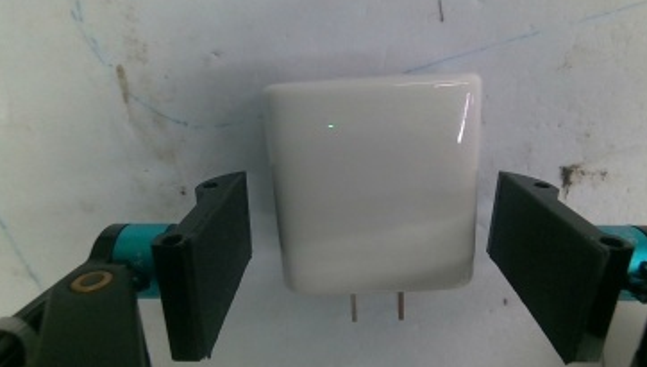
In camera coordinates, point x=458, y=81 has a depth of 7.9 cm.
Point x=394, y=49 is at a depth of 10.0 cm.
The photo places point x=100, y=47 at a depth of 10.5 cm.
Point x=342, y=170 appears at a camera distance of 8.6 cm.
The actual distance between point x=342, y=170 and point x=394, y=49 is close to 3.7 cm.
Seen from the camera, point x=562, y=196 lies at a depth of 10.8 cm.
Seen from the camera, point x=16, y=38 lies at a depth of 10.6 cm.
